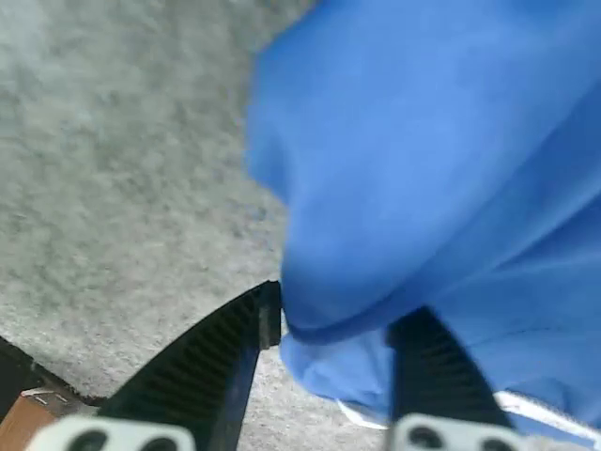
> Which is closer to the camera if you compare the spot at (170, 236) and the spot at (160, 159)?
The spot at (160, 159)
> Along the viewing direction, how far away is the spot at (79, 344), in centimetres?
Around 19.5cm
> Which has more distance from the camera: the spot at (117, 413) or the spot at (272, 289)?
The spot at (272, 289)
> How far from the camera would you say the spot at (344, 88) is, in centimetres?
Around 9.4cm
